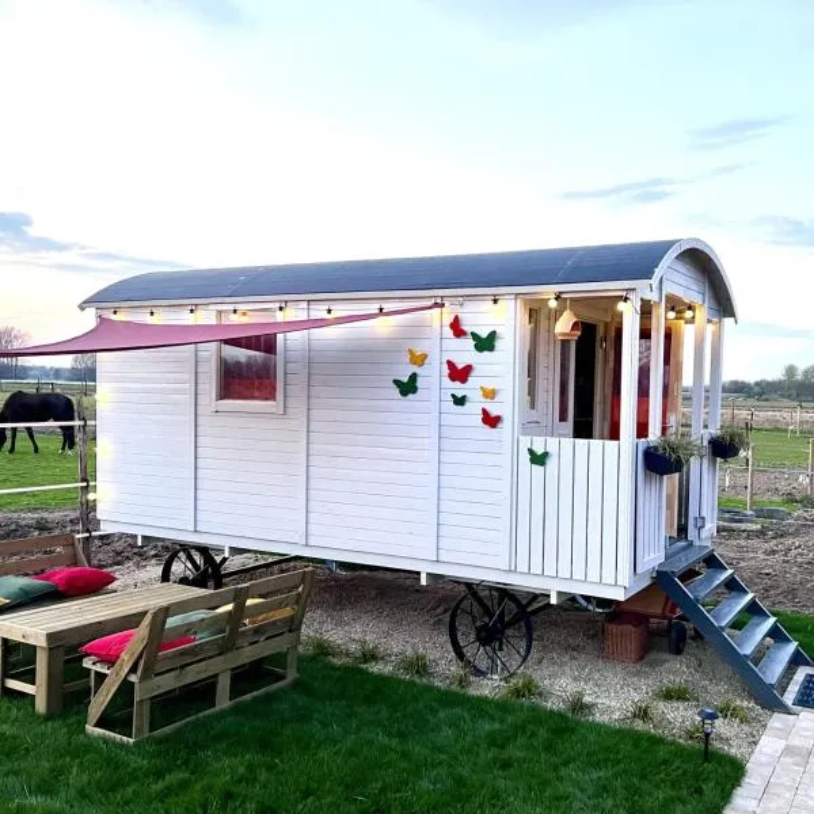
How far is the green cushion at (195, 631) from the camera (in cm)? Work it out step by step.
Endpoints: (166, 622), (222, 612)
Actual size ≈ 35.3 cm
Apparent size = √((222 - 166)² + (622 - 612)²) = 57 px
Focal length ≈ 810 px
Depth = focal length · actual size / apparent size = 810 · 35.3 / 57 = 501.6 cm
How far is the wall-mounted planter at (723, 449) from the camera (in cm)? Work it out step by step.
Endpoints: (709, 444), (740, 450)
Actual size ≈ 28.7 cm
Apparent size = √((740 - 709)² + (450 - 444)²) = 32 px
Depth = focal length · actual size / apparent size = 810 · 28.7 / 32 = 726.5 cm
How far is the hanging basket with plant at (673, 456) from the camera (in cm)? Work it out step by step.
Endpoints: (643, 453), (695, 453)
Actual size ≈ 37.6 cm
Apparent size = 695 - 643 = 52 px
Depth = focal length · actual size / apparent size = 810 · 37.6 / 52 = 585.7 cm
